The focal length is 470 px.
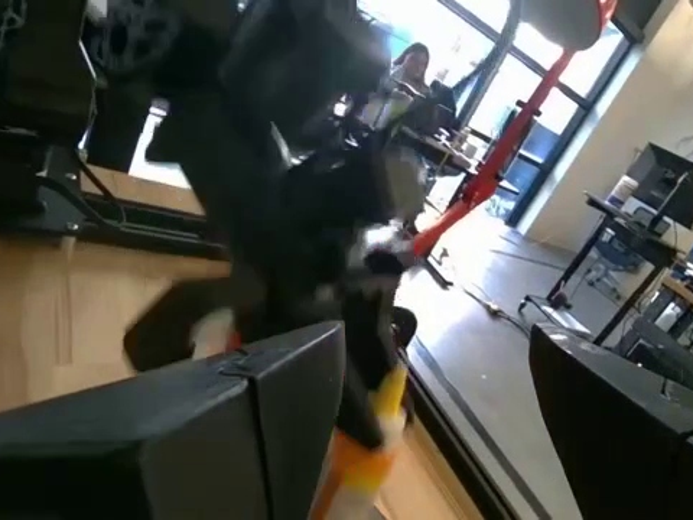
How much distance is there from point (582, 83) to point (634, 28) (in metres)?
0.66

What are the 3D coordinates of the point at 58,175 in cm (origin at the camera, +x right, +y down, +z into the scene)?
(-29.4, -8.7, 51.4)

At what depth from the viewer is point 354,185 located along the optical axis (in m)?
0.21

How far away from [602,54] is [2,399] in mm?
5247

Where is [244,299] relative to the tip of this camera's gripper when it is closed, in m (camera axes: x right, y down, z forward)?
(-0.061, -0.003, 0.078)

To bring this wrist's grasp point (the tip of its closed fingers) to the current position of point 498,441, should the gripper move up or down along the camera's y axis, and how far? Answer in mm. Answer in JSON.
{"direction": "down", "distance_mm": 732}

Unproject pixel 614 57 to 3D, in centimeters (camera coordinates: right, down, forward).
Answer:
(262.0, -199.2, 429.3)

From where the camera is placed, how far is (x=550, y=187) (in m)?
4.59

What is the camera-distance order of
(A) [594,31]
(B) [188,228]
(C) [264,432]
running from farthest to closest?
1. (B) [188,228]
2. (A) [594,31]
3. (C) [264,432]

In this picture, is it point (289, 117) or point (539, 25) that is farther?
point (539, 25)

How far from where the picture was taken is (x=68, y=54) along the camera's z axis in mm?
405

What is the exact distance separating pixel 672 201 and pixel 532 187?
88.95 inches

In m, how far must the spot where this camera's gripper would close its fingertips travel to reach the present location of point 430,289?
2.82

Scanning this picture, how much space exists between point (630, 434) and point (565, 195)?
199.69 inches

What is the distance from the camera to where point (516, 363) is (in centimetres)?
254.0

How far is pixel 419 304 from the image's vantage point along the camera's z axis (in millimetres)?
2657

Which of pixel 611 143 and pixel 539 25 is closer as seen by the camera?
pixel 539 25

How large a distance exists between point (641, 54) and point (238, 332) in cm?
523.2

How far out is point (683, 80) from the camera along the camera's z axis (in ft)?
13.77

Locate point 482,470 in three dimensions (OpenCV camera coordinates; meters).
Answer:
(0.131, 0.202, 0.437)

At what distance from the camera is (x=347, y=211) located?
0.718 feet

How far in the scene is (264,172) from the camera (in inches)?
9.09

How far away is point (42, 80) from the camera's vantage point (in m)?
0.40

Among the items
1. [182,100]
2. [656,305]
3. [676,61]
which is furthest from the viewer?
[676,61]

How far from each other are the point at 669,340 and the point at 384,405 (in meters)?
2.69

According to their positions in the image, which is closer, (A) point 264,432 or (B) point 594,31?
(A) point 264,432

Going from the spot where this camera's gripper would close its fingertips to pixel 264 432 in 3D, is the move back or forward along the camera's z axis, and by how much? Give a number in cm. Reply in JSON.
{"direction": "back", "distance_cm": 4.3}
